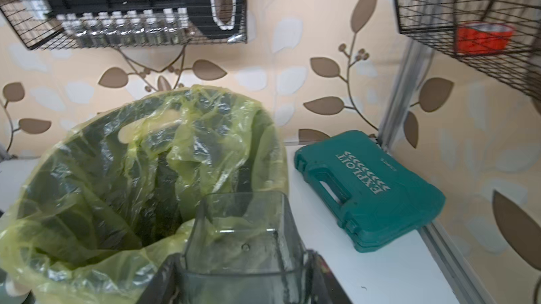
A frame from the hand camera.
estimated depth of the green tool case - 0.430 meters
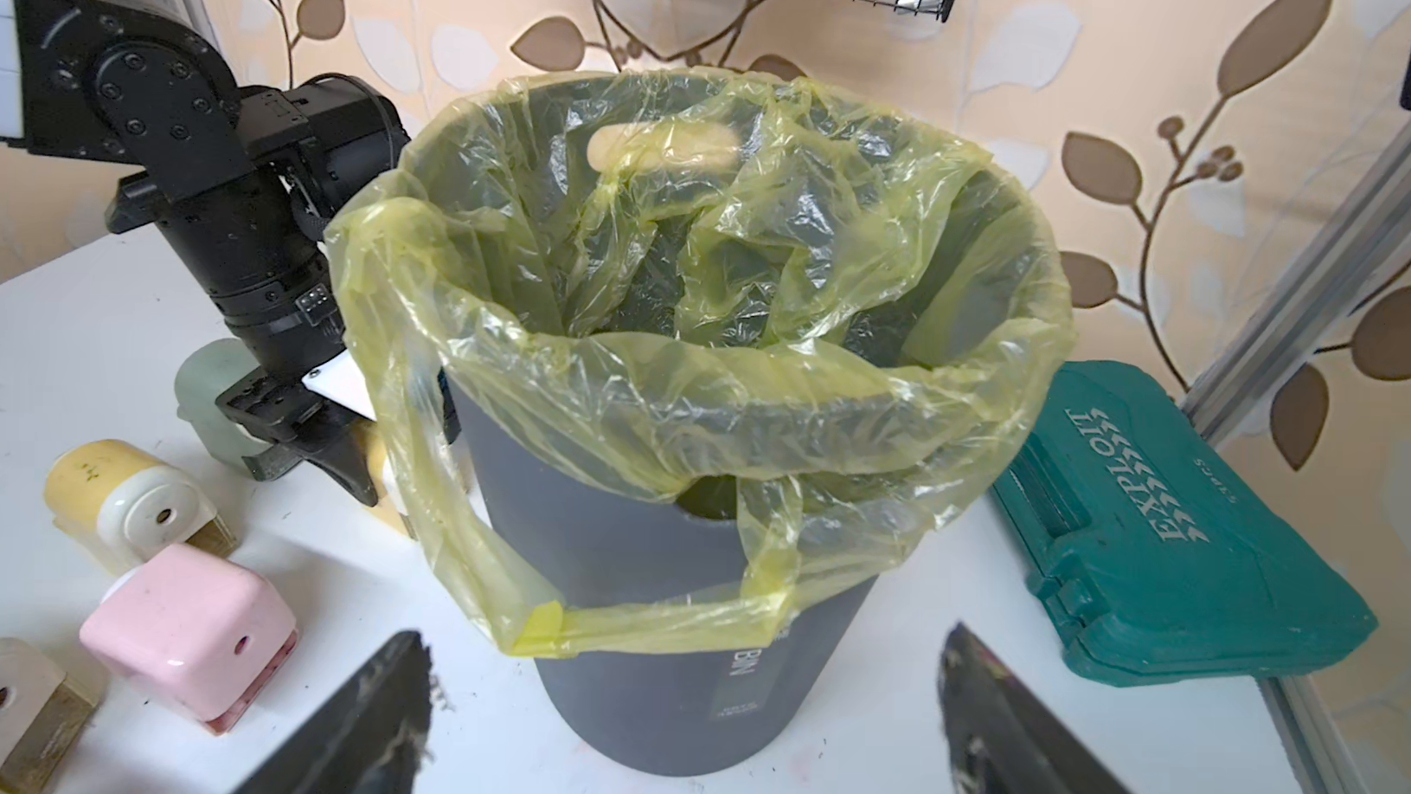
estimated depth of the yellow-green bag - 0.128 meters
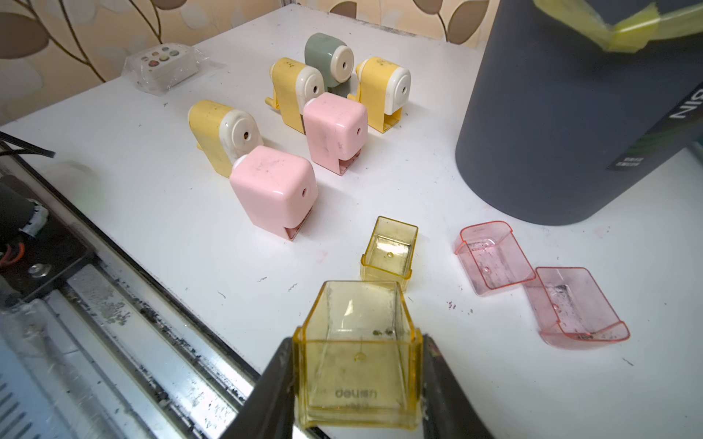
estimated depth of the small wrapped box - 0.458 meters
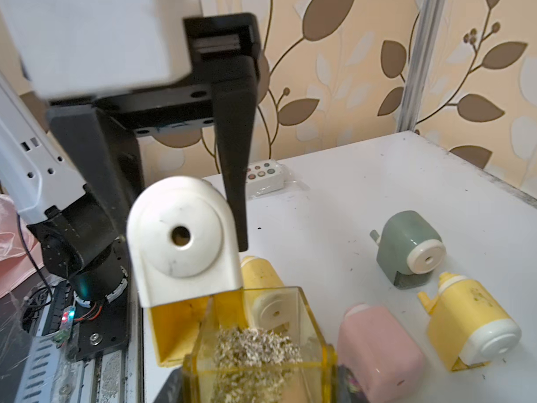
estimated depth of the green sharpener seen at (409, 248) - 0.367 meters
